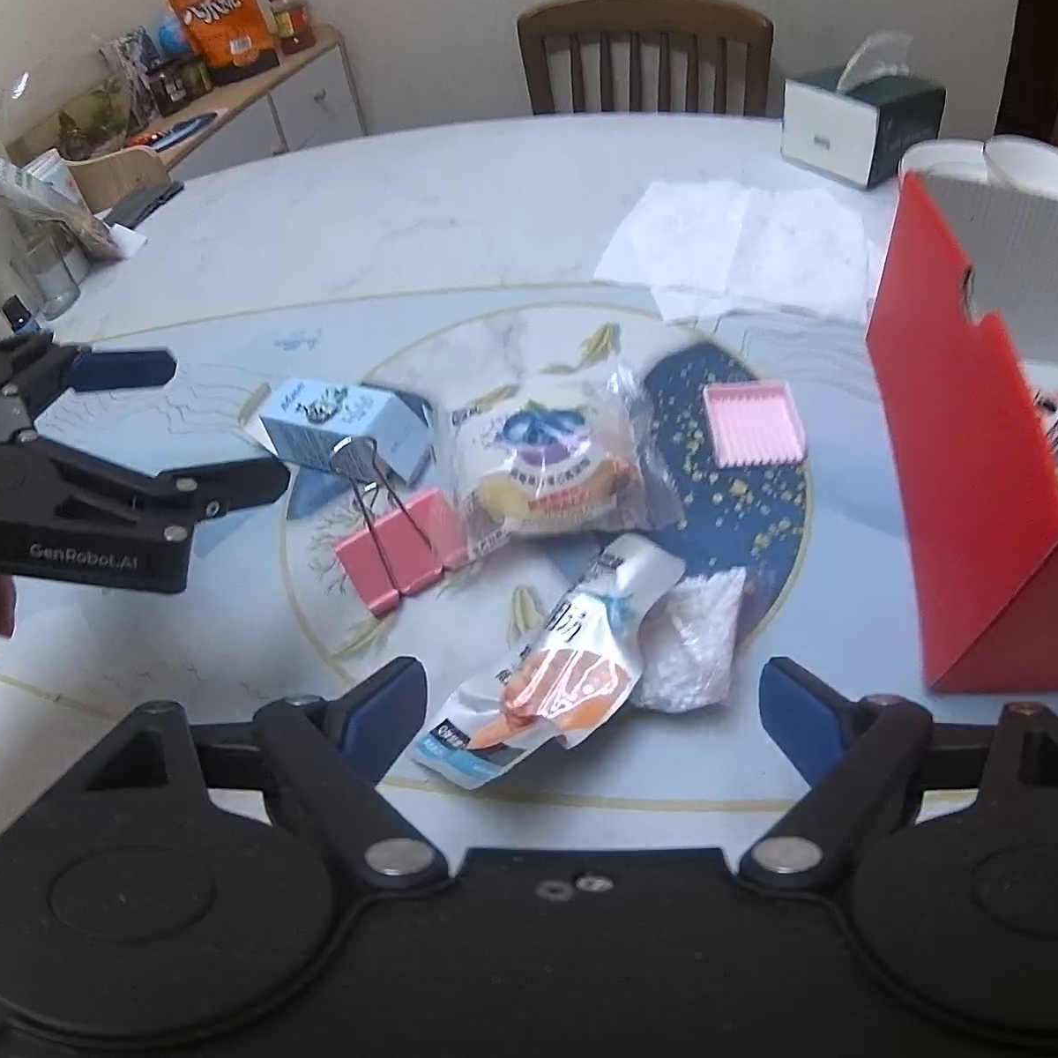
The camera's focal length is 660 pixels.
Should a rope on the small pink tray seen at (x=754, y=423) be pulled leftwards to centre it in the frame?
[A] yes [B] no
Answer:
A
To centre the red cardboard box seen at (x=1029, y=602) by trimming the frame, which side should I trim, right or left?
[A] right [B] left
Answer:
B
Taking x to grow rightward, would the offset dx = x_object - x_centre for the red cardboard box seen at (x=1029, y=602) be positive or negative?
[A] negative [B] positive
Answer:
B
